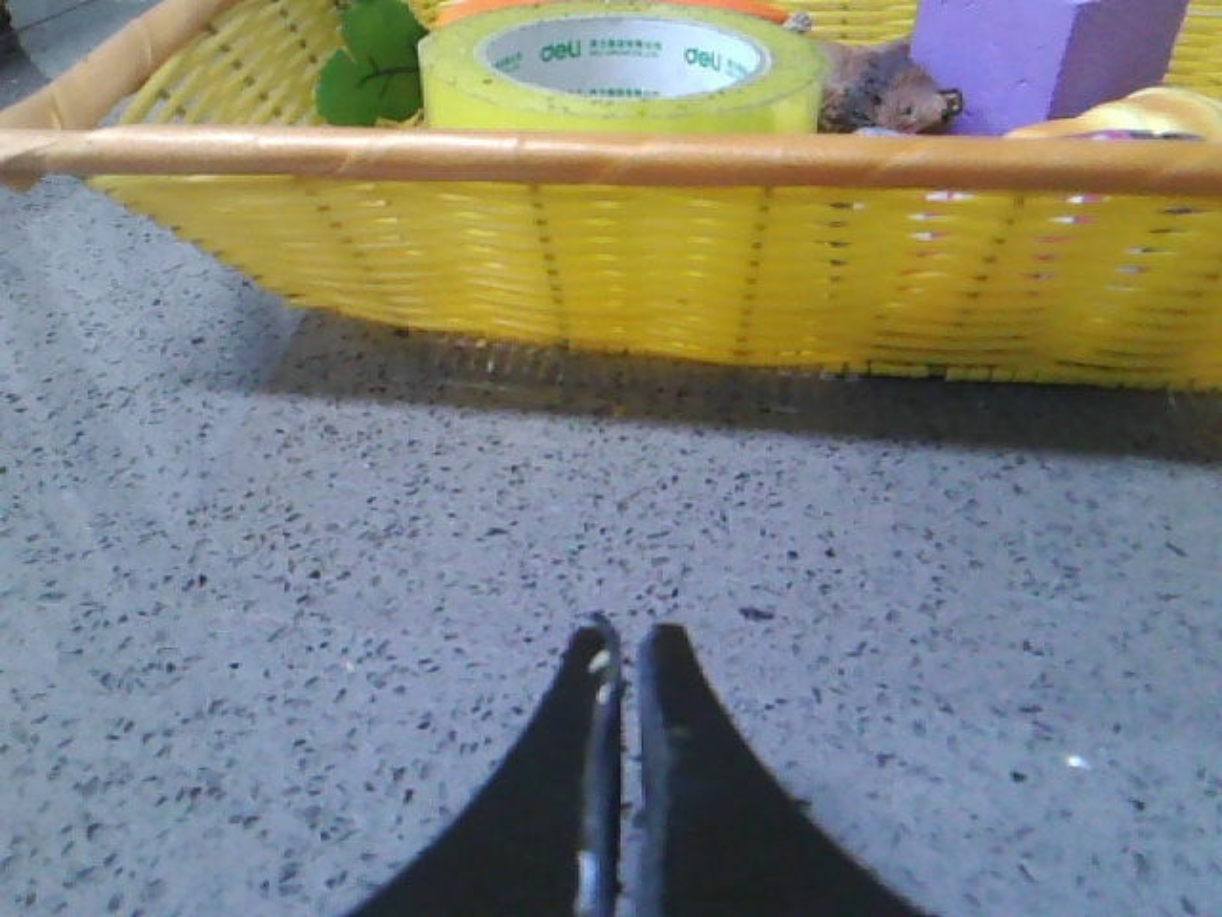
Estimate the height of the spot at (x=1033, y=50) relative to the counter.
1.8 in
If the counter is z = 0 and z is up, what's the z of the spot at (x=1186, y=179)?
2.9 in
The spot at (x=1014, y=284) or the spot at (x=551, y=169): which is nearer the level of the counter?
the spot at (x=1014, y=284)
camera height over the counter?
5.4 in
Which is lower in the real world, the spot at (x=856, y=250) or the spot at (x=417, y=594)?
the spot at (x=417, y=594)
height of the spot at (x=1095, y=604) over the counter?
0.0 in
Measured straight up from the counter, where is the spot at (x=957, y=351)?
0.7 in
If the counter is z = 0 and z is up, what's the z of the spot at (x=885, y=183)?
2.6 in
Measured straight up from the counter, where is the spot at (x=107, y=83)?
2.4 in
